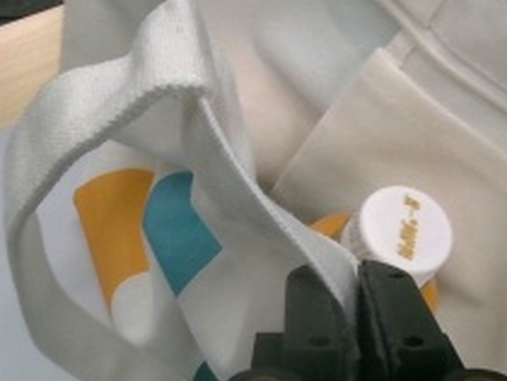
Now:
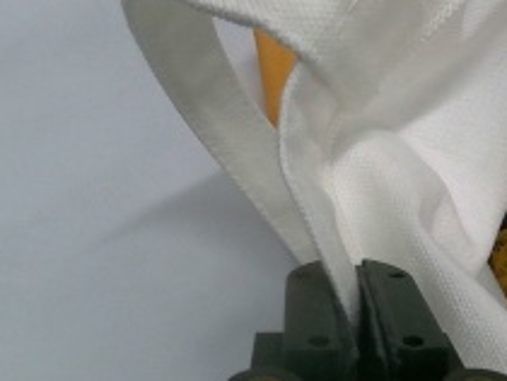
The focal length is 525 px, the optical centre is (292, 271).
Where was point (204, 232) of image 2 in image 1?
[57, 367]
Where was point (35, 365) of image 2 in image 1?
out of view
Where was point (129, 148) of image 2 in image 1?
out of view
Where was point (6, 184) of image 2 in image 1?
out of view
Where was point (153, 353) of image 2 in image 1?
out of view
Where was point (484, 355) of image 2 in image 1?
out of view
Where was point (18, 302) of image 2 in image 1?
out of view
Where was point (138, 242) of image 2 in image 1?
out of view
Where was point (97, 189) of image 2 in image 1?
out of view
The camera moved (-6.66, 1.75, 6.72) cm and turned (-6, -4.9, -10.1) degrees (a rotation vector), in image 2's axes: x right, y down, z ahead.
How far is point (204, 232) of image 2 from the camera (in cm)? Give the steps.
Same point in image 1: (57, 367)
Lens distortion: small
Corrected for the turn = (57, 367) rotated by (6, 4.9, 10.1) degrees = (103, 272)
Shift in x = 103 - 204 = -101 px
Pixels from centre = 103 - 292 = -189 px
Depth = (focal length * move right - pixels from centre * move ahead) / shift = (525 * (-6.66) - (-189) * 6.72) / (-101) = (-3496.5 - (-1270.08)) / (-101) = -2226.42 / (-101) = 22.0 cm
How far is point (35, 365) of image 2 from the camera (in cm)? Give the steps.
Same point in image 1: out of view, so can't triangulate
Estimated depth: about 19.2 cm
